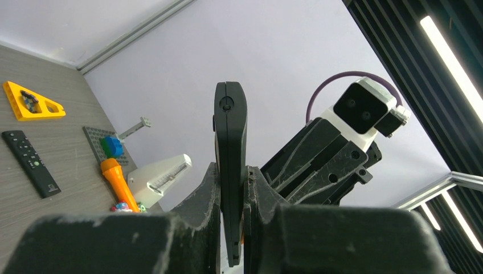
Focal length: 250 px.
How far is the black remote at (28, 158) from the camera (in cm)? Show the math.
True span ≈ 15.1 cm
Edge pixels: (10, 130), (52, 195)
Span in the image = sqrt((52 - 10)^2 + (195 - 130)^2) = 77 px
Depth = focal length * true span / span in the image = 250 * 15.1 / 77 = 49.0 cm
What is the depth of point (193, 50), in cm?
89.2
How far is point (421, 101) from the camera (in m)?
2.551
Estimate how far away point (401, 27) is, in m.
2.333
